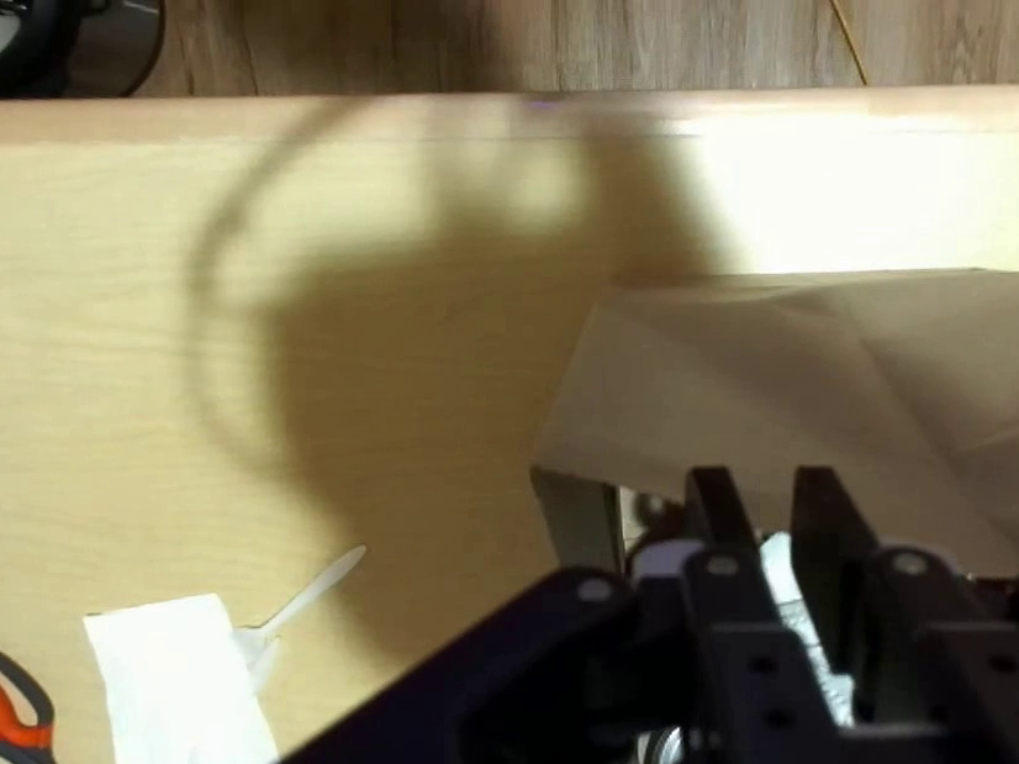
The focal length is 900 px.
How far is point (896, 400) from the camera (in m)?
0.289
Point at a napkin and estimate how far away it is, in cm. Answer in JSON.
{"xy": [175, 702], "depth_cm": 65.4}
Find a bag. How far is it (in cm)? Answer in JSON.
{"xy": [997, 395], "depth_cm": 27.3}
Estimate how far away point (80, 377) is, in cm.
57.9
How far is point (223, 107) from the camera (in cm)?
53.3
